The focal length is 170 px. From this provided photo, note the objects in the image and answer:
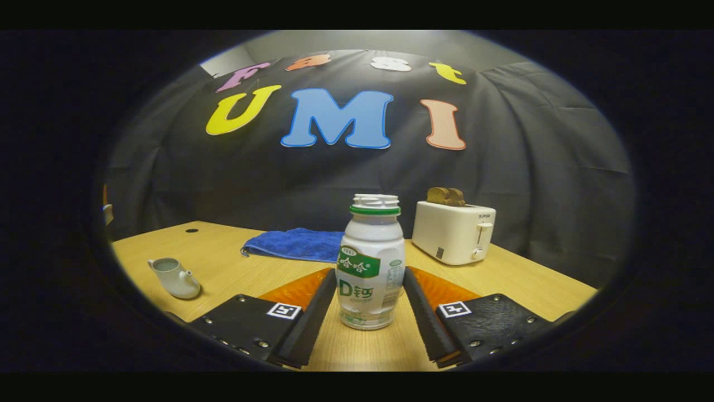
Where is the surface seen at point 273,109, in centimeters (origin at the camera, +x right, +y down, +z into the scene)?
(-30.5, -43.2, 42.1)

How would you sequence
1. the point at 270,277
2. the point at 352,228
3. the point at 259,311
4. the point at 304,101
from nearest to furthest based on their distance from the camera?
the point at 259,311 → the point at 352,228 → the point at 270,277 → the point at 304,101

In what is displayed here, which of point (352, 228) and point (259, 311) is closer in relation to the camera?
point (259, 311)

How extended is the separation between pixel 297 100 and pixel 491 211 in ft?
2.304

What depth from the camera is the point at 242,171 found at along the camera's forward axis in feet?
1.588

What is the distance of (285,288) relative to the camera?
10.2cm

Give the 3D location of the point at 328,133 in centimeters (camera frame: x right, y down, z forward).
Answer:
(-9.0, -28.9, 47.1)

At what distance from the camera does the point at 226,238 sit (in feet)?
1.273

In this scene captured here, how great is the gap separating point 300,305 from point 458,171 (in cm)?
66.0

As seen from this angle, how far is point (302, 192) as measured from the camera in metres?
0.523

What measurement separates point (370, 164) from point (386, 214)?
1.390 ft

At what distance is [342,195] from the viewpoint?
53.2cm

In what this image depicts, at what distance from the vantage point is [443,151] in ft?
1.659

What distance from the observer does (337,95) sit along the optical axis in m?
0.428

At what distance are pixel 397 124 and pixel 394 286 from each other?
0.543m

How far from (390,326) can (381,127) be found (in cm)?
57.2

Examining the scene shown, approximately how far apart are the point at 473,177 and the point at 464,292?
2.126ft

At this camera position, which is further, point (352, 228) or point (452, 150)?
point (452, 150)

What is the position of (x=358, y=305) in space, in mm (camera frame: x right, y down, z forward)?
(1, 96, 134)

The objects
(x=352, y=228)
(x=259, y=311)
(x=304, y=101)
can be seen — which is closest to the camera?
(x=259, y=311)

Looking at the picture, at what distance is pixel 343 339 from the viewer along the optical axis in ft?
0.431

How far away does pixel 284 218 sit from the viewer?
0.545m
